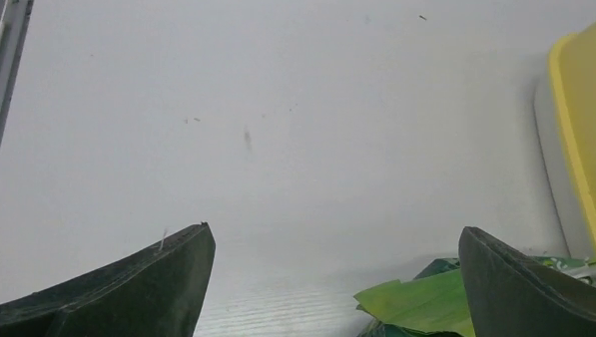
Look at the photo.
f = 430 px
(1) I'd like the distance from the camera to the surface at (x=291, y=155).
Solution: about 51.9 cm
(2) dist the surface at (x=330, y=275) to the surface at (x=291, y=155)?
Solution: about 15.1 cm
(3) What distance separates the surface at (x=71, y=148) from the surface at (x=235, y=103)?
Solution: about 18.6 cm
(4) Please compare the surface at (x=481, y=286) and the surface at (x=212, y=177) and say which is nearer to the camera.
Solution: the surface at (x=481, y=286)
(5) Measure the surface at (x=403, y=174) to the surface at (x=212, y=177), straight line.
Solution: about 22.4 cm
